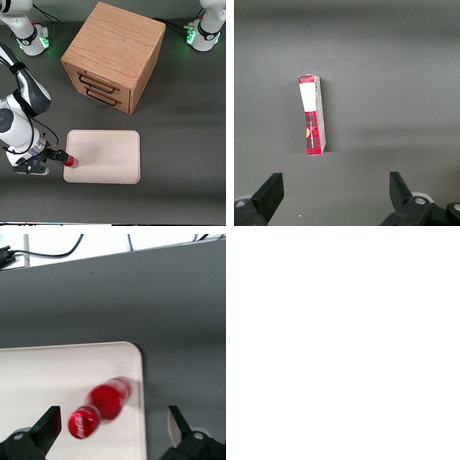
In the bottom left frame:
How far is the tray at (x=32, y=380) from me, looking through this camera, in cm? It's about 37.4 cm away.
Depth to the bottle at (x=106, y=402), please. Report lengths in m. Roughly 0.225 m from the viewpoint.
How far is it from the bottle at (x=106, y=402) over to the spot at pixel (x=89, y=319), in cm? About 18.8 cm.
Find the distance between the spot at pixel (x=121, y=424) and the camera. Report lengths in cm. The spot at pixel (x=121, y=424) sits about 33.7 cm away.
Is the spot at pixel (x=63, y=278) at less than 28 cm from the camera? Nope.
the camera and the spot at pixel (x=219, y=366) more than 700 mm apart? Nope.
